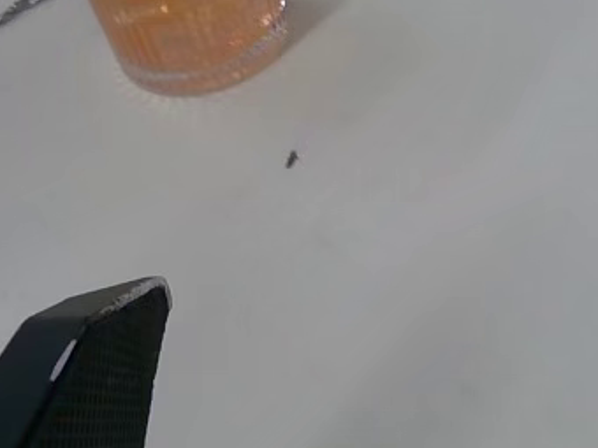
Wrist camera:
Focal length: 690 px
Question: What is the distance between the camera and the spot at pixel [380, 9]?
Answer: 0.270m

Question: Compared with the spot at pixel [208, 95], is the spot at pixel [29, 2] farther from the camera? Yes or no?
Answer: Yes

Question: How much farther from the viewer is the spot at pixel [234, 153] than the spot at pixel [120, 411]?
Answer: 0.154m

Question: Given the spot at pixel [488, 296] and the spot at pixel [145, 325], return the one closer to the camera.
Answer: The spot at pixel [145, 325]

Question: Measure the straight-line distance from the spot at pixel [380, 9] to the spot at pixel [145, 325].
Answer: 0.211m

